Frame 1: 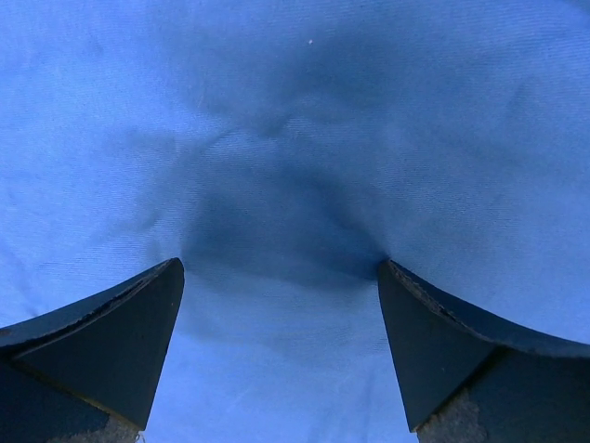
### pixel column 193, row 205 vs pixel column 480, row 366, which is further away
Pixel column 193, row 205 is the more distant one.

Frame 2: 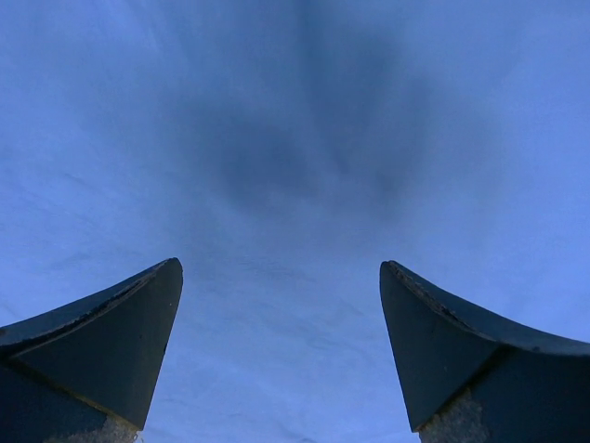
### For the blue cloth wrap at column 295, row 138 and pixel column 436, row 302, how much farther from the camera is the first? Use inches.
It's 2.8 in deeper.

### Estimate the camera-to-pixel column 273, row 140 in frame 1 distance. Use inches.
Roughly 4.9 in from the viewpoint.

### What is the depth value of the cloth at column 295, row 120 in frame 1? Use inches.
Estimated at 4.7 in.

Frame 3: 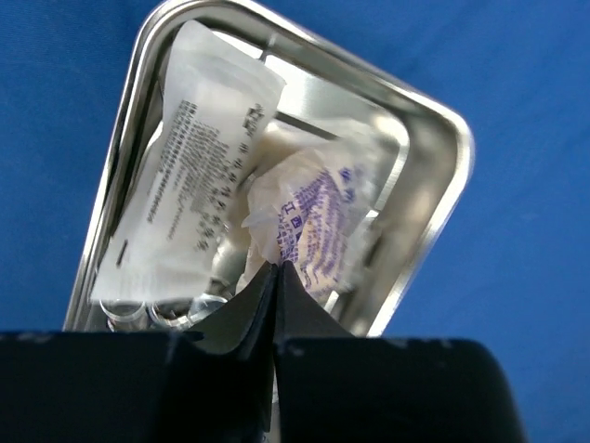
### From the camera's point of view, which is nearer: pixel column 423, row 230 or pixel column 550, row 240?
It's pixel column 423, row 230.

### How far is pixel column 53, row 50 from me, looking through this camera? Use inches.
Somewhere near 5.9 in.

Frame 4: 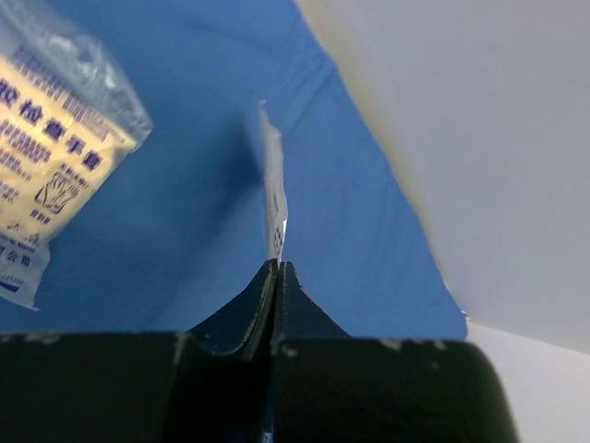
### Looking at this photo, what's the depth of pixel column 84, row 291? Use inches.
Its depth is about 7.0 in.

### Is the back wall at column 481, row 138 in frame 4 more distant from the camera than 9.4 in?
Yep

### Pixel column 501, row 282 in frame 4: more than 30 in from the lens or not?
Nope

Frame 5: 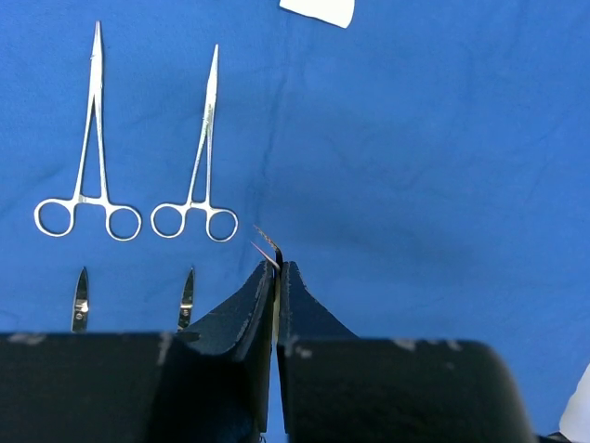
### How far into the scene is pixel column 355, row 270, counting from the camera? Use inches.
Estimated at 14.7 in.

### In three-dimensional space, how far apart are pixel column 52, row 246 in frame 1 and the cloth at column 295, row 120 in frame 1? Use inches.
It's about 4.7 in.

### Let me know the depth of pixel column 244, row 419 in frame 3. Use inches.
2.5 in.

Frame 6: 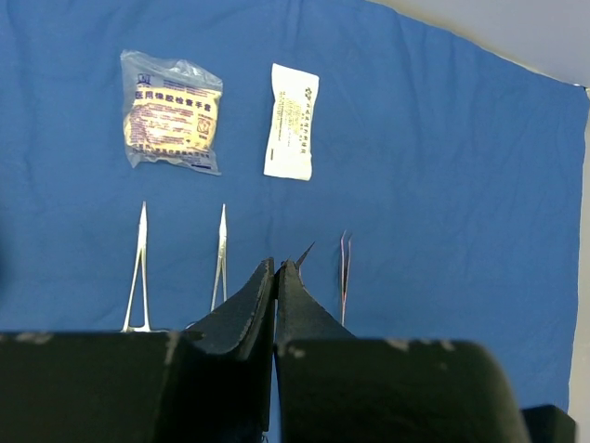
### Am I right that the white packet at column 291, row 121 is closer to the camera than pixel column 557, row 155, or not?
Yep

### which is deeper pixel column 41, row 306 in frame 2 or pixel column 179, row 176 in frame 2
Pixel column 41, row 306 in frame 2 is the farther one.

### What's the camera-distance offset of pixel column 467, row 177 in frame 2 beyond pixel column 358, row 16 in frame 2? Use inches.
Pixel column 467, row 177 in frame 2 is farther by 1.3 in.

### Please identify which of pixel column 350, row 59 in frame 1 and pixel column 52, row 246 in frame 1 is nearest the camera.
Pixel column 350, row 59 in frame 1 is nearer.

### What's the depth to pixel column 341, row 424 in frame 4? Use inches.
I'd estimate 1.1 in.

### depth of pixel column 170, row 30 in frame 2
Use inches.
5.7 in from the camera.

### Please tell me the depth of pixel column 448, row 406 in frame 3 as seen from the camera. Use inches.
About 1.1 in.

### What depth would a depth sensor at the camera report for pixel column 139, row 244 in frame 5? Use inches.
It's 12.0 in away.

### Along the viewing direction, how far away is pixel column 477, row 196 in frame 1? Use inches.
That's 5.0 in.

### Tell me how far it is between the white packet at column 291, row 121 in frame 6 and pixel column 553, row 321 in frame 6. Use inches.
The distance is about 21.7 in.

